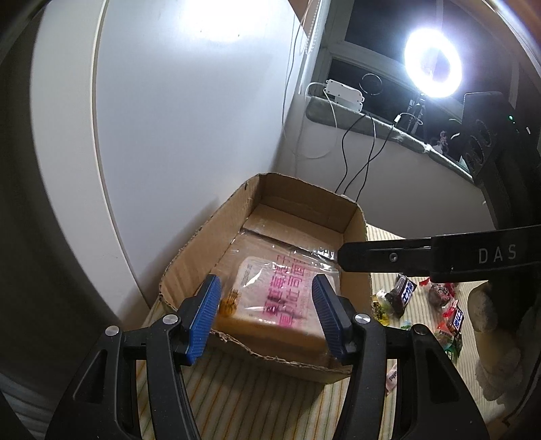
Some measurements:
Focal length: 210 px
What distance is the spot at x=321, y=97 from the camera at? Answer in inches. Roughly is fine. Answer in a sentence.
Judging by eye, the spot at x=321, y=97 is 23 inches from the camera.
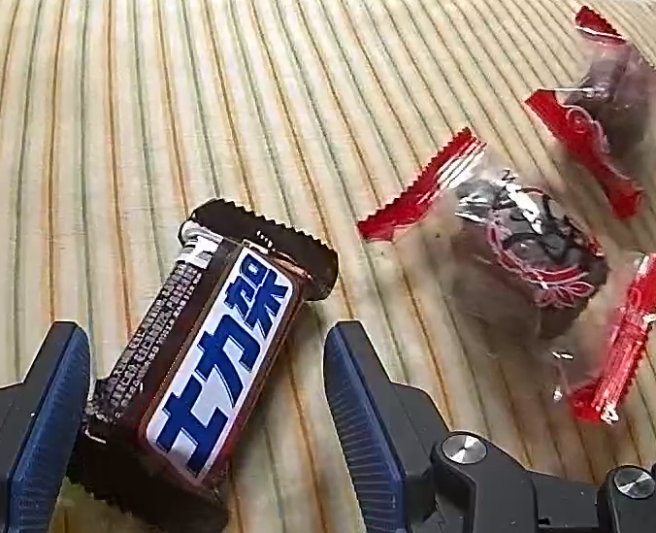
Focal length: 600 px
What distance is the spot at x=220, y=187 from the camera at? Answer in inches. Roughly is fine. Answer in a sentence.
Judging by eye, the spot at x=220, y=187 is 7 inches from the camera.
